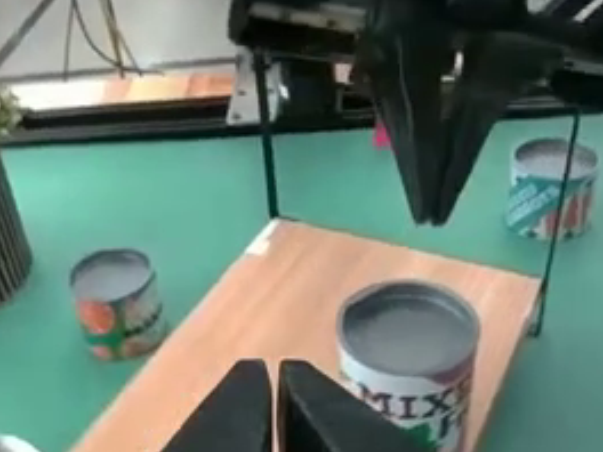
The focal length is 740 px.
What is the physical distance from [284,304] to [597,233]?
10.55 inches

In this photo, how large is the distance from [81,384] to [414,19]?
1.121ft

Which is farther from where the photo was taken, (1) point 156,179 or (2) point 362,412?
(1) point 156,179

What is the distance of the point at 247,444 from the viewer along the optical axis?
2.95 inches

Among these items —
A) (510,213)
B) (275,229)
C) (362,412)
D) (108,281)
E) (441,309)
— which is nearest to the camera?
(362,412)

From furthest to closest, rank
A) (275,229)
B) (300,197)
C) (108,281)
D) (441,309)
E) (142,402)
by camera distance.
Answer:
(300,197) → (275,229) → (108,281) → (142,402) → (441,309)

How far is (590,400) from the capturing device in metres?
0.470

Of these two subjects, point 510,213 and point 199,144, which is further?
point 199,144

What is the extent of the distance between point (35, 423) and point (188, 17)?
10.567 feet

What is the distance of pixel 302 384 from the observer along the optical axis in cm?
9.5

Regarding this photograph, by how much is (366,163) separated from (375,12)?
1.337ft

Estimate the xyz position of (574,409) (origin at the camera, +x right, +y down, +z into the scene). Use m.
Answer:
(0.163, 0.112, 0.465)

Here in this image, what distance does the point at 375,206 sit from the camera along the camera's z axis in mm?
653

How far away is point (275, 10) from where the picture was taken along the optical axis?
0.303m

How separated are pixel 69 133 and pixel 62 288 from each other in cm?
26.4

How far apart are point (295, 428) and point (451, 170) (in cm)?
23.1

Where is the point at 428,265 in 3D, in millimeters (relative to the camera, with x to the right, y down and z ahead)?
(84, 28, 517)

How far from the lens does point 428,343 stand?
0.345 meters

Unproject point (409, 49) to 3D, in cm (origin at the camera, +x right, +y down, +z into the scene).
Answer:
(4.1, -6.8, 29.8)

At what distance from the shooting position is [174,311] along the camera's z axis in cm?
55.8

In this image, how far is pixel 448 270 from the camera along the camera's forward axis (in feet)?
1.676

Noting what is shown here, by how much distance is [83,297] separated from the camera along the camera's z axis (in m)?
0.494
